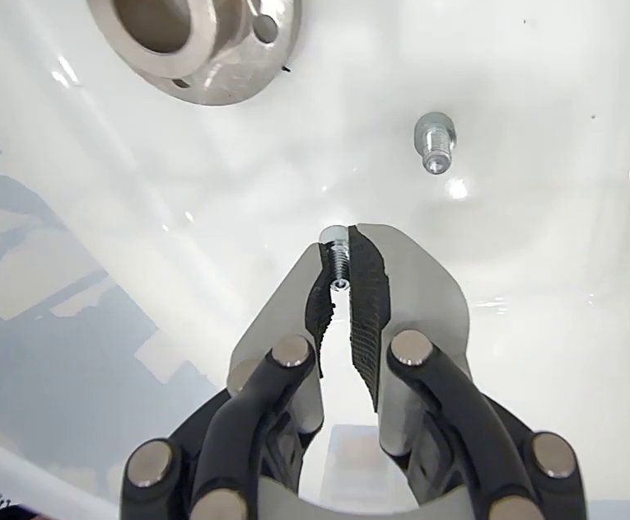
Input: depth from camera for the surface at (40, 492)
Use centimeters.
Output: 12.0
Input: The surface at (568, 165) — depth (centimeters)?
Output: 11.3
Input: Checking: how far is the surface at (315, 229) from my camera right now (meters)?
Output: 0.155
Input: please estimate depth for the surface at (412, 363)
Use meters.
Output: 0.081
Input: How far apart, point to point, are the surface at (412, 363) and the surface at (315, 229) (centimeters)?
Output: 8.4
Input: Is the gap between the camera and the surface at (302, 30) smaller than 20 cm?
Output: yes
